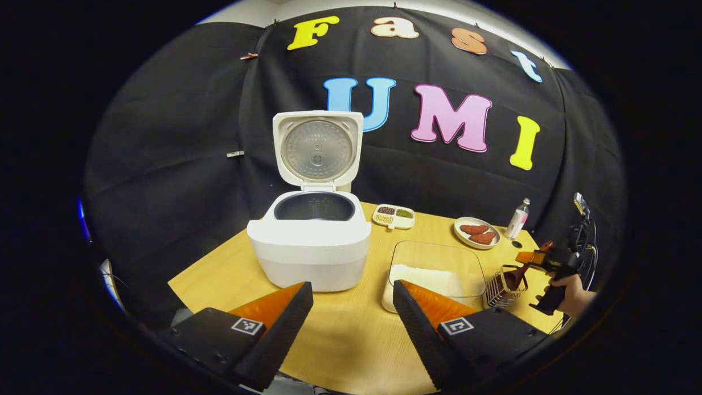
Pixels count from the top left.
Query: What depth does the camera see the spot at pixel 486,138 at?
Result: 59.5 centimetres
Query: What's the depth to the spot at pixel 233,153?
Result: 81.1 centimetres
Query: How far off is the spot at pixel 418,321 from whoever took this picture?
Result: 7.7 centimetres
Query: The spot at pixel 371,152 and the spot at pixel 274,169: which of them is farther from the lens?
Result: The spot at pixel 274,169
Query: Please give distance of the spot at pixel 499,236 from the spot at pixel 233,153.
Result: 132.9 centimetres
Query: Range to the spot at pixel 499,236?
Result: 52.8 centimetres
